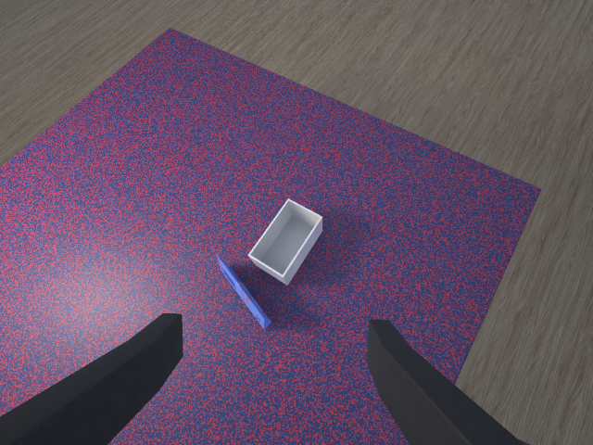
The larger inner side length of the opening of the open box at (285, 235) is 3 in.
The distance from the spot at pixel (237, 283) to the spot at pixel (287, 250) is 3 in.
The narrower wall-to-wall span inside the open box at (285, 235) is 2 in.
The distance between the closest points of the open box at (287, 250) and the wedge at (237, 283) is 1 in.
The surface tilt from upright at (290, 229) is 89 degrees.
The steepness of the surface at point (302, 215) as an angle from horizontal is 89 degrees.
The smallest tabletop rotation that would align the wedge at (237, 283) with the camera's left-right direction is 50 degrees.
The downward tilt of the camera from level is 66 degrees.
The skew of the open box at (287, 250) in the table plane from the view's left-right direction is 57 degrees.
